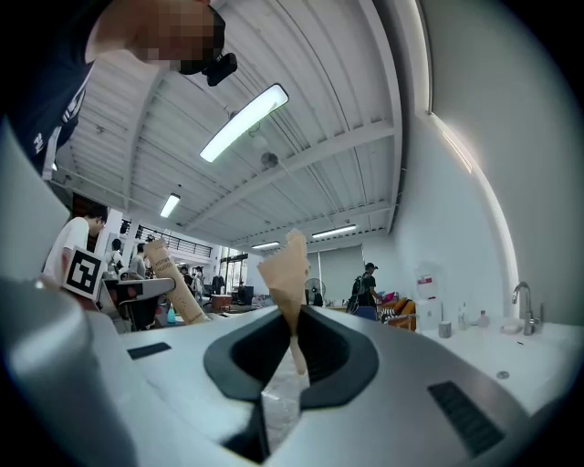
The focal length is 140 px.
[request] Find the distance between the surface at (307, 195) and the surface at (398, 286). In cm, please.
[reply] Somewhere around 408.9 cm.
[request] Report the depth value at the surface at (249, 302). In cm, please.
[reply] Around 582.5 cm.
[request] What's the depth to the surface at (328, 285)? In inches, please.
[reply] Roughly 204.1 in.
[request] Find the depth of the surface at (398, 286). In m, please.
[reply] I'd say 3.688 m.
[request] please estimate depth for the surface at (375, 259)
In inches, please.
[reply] It's about 171.0 in away.
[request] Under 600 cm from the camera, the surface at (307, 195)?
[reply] Yep.
